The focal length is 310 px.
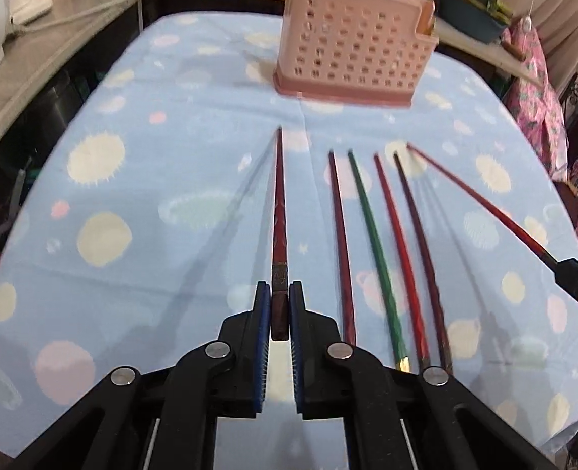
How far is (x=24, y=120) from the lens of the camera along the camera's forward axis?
1.196 ft

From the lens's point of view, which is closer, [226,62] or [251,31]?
[226,62]

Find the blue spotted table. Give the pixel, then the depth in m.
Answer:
(157, 205), 0.234 m

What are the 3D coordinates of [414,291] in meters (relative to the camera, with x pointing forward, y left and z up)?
(0.230, -0.099, -0.046)

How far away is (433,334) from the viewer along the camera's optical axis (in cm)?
21.6

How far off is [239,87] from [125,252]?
0.234m

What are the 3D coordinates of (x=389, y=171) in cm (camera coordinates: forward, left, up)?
(29.6, -10.2, 6.2)

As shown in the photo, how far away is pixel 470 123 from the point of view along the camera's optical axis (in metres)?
0.386

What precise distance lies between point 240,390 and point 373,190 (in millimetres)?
241

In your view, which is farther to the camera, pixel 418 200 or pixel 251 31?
pixel 251 31

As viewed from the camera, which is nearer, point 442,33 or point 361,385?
point 361,385

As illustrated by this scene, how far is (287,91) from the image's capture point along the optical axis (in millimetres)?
334

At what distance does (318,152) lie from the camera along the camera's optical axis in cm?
29.3

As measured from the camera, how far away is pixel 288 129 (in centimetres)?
30.5

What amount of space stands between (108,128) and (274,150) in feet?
0.582

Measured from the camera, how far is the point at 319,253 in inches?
9.35

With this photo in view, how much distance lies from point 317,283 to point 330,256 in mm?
26

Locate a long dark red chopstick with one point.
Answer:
(278, 205)

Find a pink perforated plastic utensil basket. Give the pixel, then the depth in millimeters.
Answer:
(354, 49), 289 millimeters

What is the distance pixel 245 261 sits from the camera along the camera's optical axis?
0.224m
